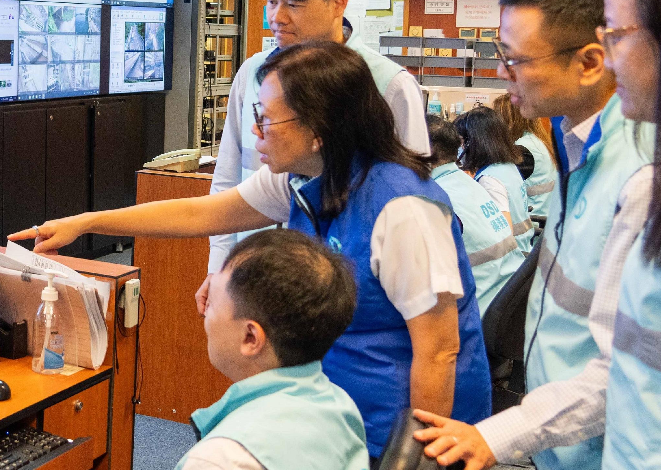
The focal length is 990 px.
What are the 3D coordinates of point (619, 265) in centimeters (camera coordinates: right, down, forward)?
(37, 4, 133)

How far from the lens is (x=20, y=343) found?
7.33ft

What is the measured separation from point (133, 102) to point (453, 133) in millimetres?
4635

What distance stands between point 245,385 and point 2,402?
2.73ft

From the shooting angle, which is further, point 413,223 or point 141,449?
point 141,449

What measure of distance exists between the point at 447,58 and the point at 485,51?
30cm

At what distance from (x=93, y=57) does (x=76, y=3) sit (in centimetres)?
43

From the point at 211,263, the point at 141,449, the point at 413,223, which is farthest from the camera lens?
the point at 141,449

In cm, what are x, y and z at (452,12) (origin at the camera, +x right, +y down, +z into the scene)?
(100, -184, 822)

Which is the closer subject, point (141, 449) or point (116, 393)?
point (116, 393)

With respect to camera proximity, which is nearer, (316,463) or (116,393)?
(316,463)

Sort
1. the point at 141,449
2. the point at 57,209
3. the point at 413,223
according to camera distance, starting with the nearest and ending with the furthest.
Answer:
the point at 413,223
the point at 141,449
the point at 57,209

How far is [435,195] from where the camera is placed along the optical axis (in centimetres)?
167

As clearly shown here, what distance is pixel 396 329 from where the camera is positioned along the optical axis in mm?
1654

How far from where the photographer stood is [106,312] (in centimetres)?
226

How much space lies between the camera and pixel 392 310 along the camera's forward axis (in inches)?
64.6

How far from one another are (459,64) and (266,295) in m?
6.82

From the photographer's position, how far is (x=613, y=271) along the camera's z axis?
1.33 metres

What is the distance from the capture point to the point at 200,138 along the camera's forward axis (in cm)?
806

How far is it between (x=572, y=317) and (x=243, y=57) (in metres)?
7.75

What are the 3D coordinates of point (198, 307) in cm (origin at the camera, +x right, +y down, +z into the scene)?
(-21, 11, 153)

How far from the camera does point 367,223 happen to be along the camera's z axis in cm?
164

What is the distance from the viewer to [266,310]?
4.53 ft
